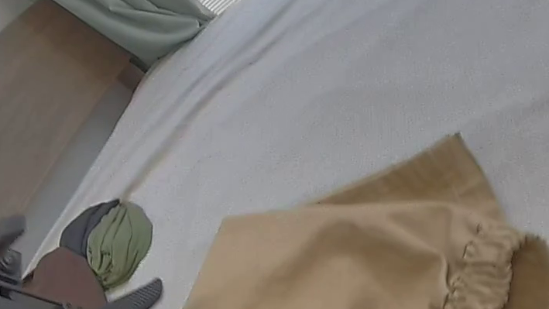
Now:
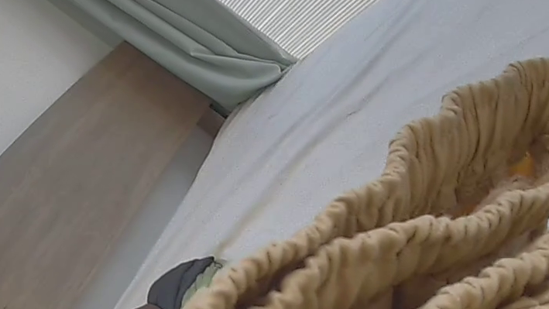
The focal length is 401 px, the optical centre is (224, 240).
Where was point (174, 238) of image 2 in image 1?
[89, 186]
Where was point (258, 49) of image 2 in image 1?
[178, 5]
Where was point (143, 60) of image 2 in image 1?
[64, 14]
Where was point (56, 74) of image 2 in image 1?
out of view
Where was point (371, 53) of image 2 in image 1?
[277, 9]
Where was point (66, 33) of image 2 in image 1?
out of view
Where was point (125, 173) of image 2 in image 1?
[44, 128]
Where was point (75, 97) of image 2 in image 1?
out of view
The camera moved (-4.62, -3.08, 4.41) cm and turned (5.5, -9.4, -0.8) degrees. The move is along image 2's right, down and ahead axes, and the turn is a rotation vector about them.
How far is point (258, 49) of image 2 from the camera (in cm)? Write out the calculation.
In image 1: (178, 5)
Lens distortion: too large to triangulate
Estimated depth: about 121.0 cm
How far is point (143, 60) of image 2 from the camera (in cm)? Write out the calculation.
In image 1: (64, 14)
Lens distortion: too large to triangulate
Estimated depth: about 132.6 cm
